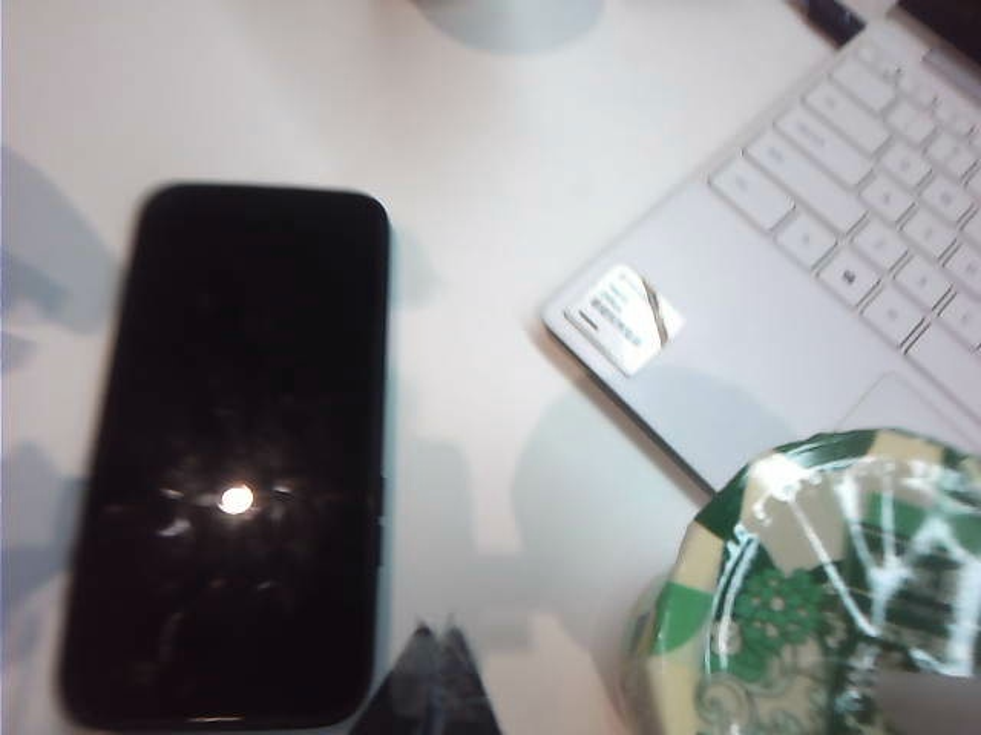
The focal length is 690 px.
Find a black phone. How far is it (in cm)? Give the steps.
Position in the image: (223, 593)
Opposite edges: (94, 452), (380, 468)
Apparent span = √((380 - 94)² + (468 - 452)²) = 286 px
Physical span ≈ 8.0 cm
Distance = focal length · physical span / apparent span = 690 · 8.0 / 286 = 19.3 cm
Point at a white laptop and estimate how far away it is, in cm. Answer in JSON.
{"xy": [791, 299], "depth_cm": 23.6}
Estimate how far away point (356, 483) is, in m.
0.200
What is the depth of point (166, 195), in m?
0.227
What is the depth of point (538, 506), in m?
0.213
